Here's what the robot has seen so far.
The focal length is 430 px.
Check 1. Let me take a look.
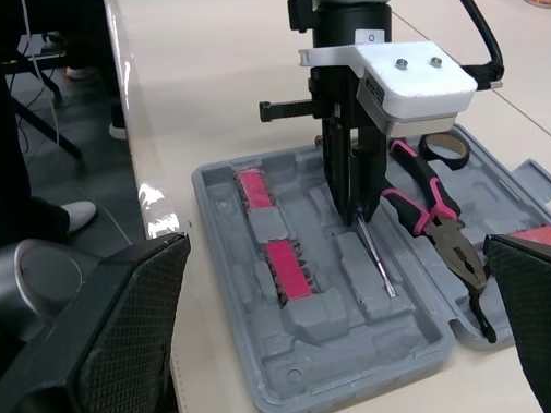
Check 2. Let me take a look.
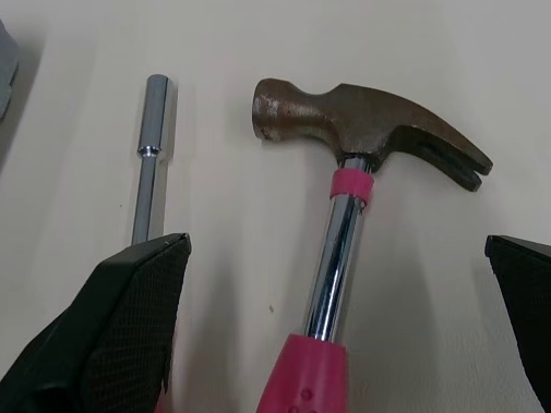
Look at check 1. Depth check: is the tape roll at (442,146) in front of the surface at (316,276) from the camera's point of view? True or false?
false
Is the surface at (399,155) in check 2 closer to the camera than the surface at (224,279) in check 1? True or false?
true
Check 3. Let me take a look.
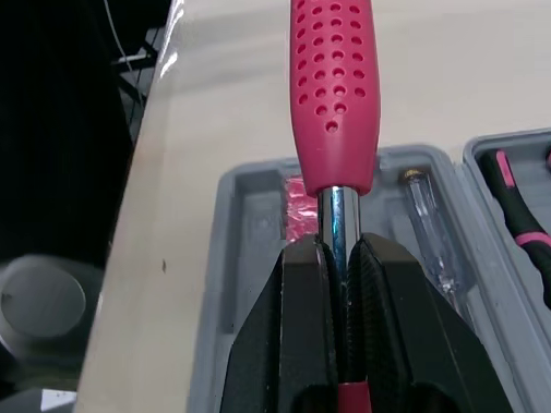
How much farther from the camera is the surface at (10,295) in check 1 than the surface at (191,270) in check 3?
10.4cm
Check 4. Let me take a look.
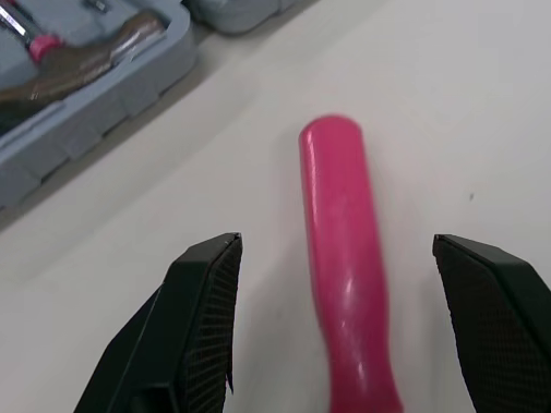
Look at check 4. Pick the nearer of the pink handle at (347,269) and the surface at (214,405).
the surface at (214,405)
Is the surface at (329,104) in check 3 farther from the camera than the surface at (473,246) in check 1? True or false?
false
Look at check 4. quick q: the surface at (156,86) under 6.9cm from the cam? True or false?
false
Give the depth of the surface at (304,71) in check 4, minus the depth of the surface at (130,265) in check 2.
9.3cm
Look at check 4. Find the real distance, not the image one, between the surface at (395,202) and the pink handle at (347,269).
approx. 3.4cm
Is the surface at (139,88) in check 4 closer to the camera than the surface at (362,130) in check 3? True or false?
false
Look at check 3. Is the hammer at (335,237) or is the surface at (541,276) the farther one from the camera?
the surface at (541,276)
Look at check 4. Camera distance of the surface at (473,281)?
approx. 8.1cm
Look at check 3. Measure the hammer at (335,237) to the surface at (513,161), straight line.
approx. 16.7cm
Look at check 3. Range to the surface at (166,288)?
approx. 21.9cm
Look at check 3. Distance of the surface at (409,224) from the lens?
approx. 20.3cm
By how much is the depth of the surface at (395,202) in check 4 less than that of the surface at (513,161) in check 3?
8.0cm
